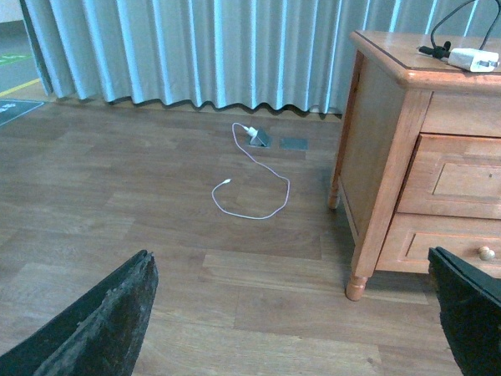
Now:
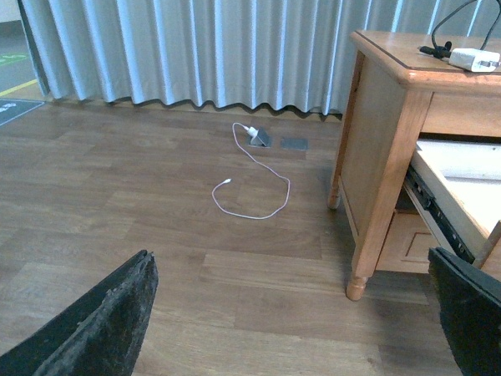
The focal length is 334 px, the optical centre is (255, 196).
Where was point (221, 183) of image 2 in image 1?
[221, 183]
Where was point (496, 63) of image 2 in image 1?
[495, 63]
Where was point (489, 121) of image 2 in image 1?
[488, 121]
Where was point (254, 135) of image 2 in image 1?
[253, 135]
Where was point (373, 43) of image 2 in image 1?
[372, 42]
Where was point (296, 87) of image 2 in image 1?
[296, 86]
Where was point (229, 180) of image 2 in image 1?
[228, 180]
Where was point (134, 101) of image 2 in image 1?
[134, 101]
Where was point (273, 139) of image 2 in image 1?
[273, 139]
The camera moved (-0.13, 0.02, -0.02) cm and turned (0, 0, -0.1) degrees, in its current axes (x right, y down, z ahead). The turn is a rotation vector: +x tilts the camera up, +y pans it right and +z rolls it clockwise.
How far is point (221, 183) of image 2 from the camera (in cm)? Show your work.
Match in image 1: (221, 183)
Lens distortion: small
With the camera's turn undone = (221, 183) rotated by (0, 0, 0.1) degrees = (221, 183)
Parallax in x = 221 − 221 = 0 px, too small to triangulate
Estimated depth ≈ 119.4 cm
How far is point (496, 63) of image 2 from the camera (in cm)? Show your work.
Match in image 1: (495, 63)
Lens distortion: small
With the camera's turn undone = (495, 63) rotated by (0, 0, 0.1) degrees = (495, 63)
Parallax in x = 495 − 496 = -1 px, too small to triangulate
Estimated depth ≈ 43.4 cm
